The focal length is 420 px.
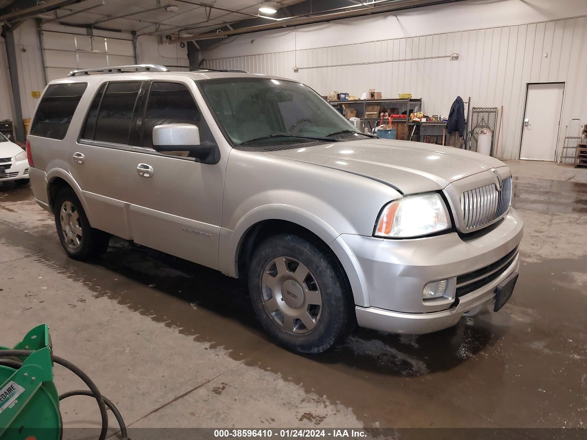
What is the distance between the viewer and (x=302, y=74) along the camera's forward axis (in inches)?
693

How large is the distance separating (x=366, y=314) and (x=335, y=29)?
15.9 meters

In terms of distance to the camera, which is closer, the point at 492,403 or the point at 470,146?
the point at 492,403

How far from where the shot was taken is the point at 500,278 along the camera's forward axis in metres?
2.48

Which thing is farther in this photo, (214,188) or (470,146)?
(470,146)

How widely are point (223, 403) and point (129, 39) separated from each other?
65.6 feet

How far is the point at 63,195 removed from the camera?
4160mm

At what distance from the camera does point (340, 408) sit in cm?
215

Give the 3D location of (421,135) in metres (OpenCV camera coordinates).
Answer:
(4.39, -2.89, 14.49)

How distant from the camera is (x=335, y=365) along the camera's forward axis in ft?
8.25

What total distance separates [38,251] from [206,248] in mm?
2818

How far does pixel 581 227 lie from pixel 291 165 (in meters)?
4.96

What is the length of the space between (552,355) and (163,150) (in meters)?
2.74

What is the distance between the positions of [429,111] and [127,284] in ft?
43.0

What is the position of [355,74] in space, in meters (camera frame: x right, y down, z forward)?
(2.34, -5.47, 15.90)

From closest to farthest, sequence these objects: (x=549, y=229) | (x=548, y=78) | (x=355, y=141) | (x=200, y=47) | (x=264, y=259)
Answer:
1. (x=264, y=259)
2. (x=355, y=141)
3. (x=549, y=229)
4. (x=548, y=78)
5. (x=200, y=47)

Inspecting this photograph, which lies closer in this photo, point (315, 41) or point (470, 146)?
point (470, 146)

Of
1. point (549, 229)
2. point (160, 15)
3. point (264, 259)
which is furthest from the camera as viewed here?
point (160, 15)

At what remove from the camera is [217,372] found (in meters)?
2.46

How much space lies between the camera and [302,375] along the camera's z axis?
2.42 meters

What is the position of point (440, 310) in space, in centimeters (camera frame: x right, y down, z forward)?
(75, 47, 216)

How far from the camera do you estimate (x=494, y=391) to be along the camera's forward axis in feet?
7.53

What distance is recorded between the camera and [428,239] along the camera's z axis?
7.02 ft
